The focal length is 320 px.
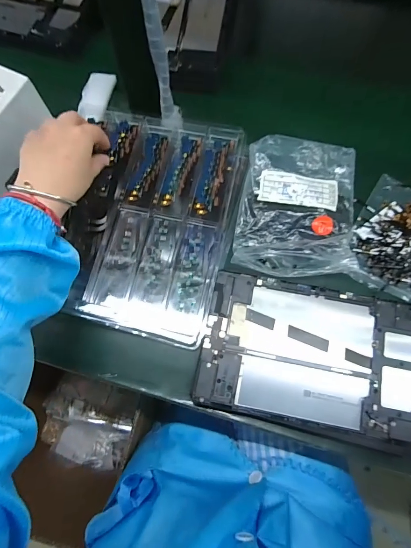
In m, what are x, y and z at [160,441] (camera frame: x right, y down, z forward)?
(-0.070, 0.266, 0.495)

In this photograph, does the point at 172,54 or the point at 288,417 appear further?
the point at 172,54

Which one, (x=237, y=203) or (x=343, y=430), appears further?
(x=237, y=203)

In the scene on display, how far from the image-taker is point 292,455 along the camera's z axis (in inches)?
16.68

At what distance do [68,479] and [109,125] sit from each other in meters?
0.790

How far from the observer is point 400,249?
1.311ft

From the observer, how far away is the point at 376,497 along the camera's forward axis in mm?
961

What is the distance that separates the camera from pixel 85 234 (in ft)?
1.273

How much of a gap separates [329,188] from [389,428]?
28.2 centimetres

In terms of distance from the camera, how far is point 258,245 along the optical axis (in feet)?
1.330

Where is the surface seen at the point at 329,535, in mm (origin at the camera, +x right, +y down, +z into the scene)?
(146, 308, 360)

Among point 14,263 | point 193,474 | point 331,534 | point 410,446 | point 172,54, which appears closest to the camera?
point 14,263

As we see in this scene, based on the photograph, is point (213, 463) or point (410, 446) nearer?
point (410, 446)

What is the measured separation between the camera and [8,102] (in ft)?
1.212

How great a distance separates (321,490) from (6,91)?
24.12 inches

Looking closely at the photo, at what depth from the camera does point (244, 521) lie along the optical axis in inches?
13.38

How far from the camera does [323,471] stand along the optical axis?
424mm

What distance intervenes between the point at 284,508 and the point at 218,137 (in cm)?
46.3

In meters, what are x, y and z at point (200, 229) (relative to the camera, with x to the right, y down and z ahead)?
(-0.006, -0.051, 0.390)

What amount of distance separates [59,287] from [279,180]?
0.282m

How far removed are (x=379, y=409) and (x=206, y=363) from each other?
18.4 cm

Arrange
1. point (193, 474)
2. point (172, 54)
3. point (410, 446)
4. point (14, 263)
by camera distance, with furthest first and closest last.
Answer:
point (172, 54) → point (193, 474) → point (410, 446) → point (14, 263)

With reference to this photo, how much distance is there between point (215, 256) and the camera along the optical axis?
0.381m
